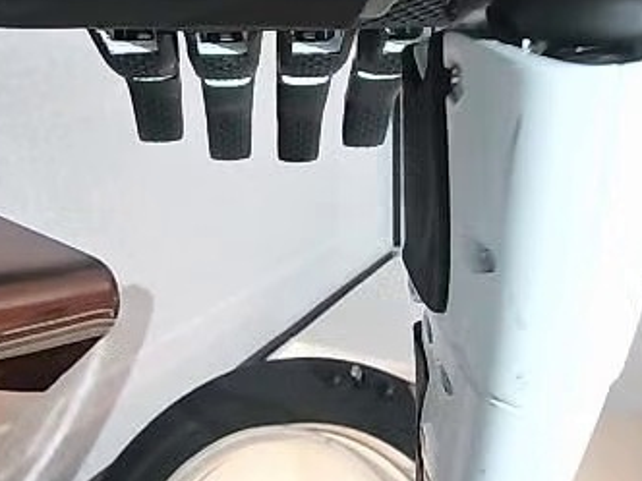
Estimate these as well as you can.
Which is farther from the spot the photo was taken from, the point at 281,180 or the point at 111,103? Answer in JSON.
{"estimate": "point at 281,180"}
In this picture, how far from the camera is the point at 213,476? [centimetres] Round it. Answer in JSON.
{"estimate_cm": 57}
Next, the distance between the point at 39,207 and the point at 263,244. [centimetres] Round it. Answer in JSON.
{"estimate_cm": 53}
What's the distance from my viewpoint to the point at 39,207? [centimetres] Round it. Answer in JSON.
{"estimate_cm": 74}
